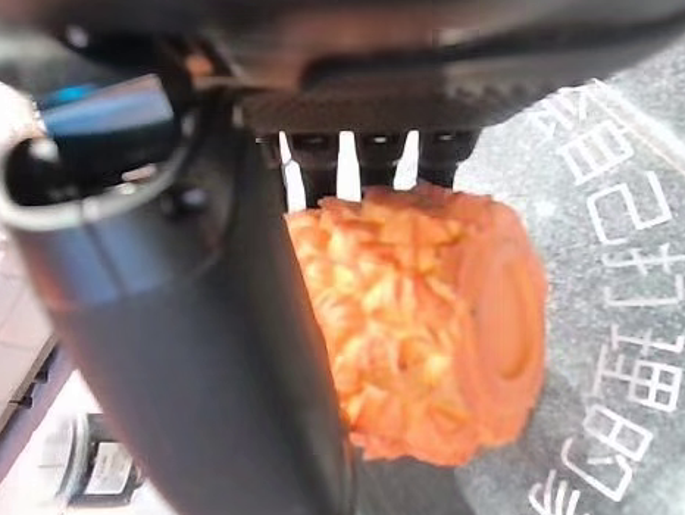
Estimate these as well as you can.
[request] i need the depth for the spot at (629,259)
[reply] 13.6 cm
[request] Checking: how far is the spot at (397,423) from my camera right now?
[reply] 8.7 cm
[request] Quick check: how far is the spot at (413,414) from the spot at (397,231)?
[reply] 3.7 cm
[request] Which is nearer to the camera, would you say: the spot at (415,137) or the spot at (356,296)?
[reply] the spot at (356,296)
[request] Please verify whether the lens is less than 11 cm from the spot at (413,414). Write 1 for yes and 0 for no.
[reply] 1
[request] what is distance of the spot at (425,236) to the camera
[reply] 9.3 cm
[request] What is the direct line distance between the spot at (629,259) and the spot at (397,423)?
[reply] 9.6 cm
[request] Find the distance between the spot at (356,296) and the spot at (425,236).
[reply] 1.9 cm
